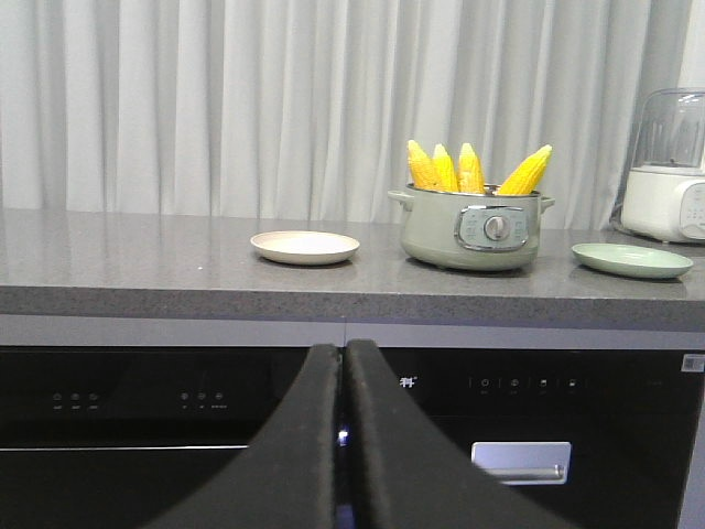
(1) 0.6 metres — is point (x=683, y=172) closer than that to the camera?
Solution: No.
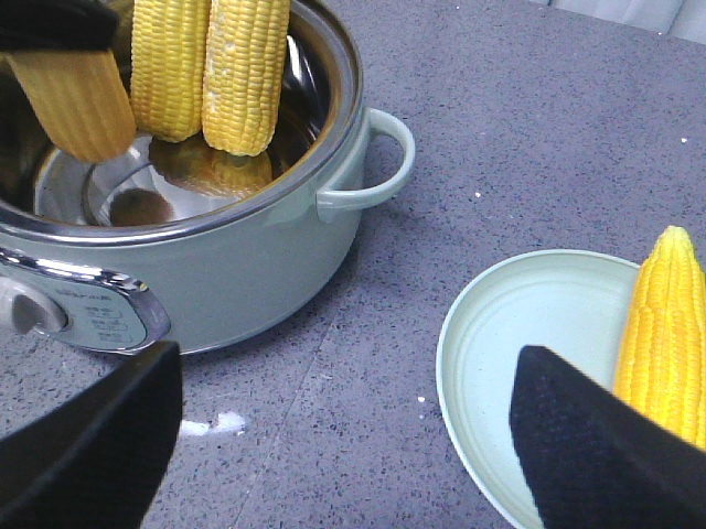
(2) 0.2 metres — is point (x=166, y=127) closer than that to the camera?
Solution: No.
